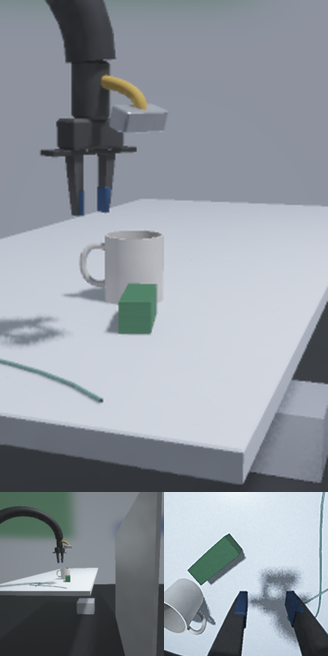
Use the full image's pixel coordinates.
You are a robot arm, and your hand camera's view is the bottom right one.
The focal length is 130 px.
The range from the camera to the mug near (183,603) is 0.22 m.
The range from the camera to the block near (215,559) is 0.21 m.
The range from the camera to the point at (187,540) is 0.25 m.
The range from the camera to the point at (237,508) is 0.21 m.
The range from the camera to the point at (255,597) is 0.28 m.
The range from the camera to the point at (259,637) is 0.34 m.
